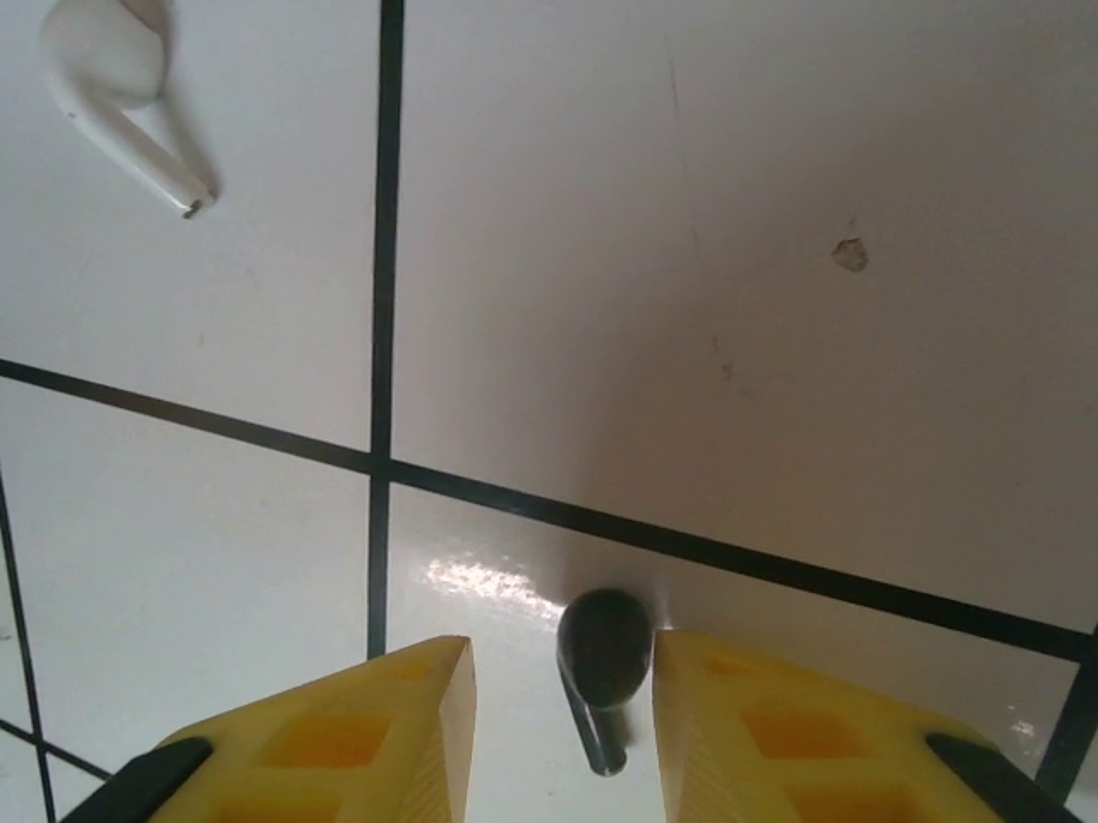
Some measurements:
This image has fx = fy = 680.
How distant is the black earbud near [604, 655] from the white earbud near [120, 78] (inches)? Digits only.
4.4
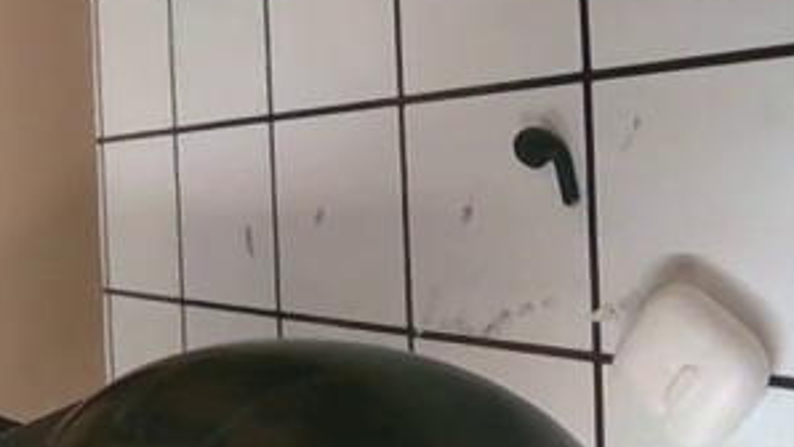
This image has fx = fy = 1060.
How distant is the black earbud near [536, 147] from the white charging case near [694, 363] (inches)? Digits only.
3.8
